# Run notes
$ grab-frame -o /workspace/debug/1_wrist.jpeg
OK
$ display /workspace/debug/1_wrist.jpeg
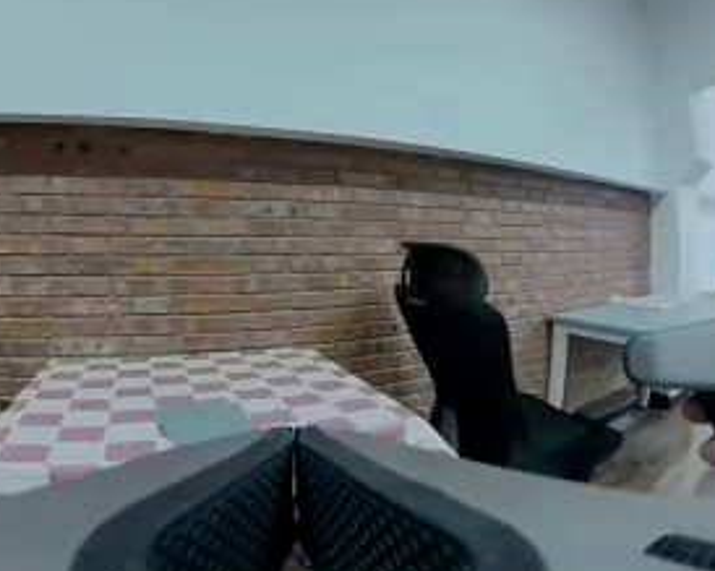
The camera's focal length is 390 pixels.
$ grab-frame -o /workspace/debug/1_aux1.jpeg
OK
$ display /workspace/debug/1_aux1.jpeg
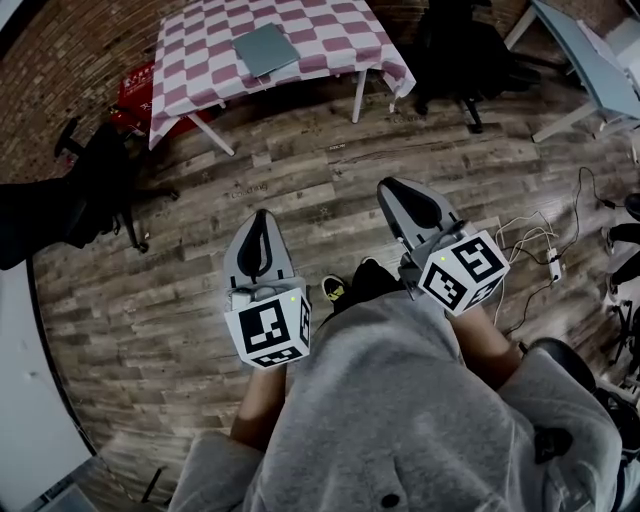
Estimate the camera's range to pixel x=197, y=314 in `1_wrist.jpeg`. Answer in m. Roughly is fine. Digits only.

1.1

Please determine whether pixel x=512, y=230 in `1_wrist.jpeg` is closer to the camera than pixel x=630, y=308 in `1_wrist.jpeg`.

Yes

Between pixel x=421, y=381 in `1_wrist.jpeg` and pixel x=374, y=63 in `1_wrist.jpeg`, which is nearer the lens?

pixel x=374, y=63 in `1_wrist.jpeg`

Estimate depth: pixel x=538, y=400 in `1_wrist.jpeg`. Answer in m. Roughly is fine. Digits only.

1.6

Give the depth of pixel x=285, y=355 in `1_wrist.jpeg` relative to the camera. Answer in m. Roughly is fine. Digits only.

1.2

